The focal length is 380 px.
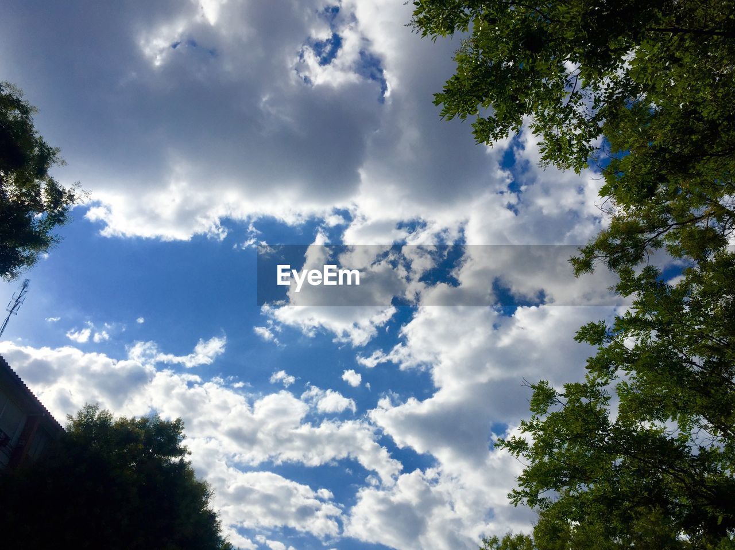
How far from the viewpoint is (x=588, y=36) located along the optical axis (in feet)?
17.5

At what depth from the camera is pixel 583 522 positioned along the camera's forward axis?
310 inches

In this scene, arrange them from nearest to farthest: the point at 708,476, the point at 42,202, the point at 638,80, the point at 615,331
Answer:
the point at 638,80, the point at 708,476, the point at 615,331, the point at 42,202

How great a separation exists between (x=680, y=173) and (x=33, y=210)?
2381 centimetres

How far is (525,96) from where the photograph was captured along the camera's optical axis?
623 centimetres

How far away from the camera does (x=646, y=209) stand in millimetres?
9875

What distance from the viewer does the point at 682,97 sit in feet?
18.6

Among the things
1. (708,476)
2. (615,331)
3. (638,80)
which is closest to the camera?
(638,80)

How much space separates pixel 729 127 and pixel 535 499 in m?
7.45

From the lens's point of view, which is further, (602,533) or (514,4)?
(602,533)

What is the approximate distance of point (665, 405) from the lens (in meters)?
8.03

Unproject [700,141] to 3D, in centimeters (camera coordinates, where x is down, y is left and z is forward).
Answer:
(-207, -517, 592)

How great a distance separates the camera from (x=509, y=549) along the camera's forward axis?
2111cm

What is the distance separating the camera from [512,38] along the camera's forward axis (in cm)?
565

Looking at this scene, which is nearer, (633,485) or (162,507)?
(633,485)

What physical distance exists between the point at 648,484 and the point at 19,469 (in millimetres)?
24514

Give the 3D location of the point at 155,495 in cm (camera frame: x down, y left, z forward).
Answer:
(1215, 1166, 2105)

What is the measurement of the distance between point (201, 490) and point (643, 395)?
2425 centimetres

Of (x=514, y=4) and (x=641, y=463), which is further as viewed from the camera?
(x=641, y=463)

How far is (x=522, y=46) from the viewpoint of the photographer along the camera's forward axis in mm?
5672

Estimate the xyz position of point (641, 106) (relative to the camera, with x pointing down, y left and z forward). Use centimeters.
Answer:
(-321, -522, 729)

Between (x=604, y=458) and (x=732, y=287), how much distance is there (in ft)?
15.7

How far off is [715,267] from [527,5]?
7.54 metres
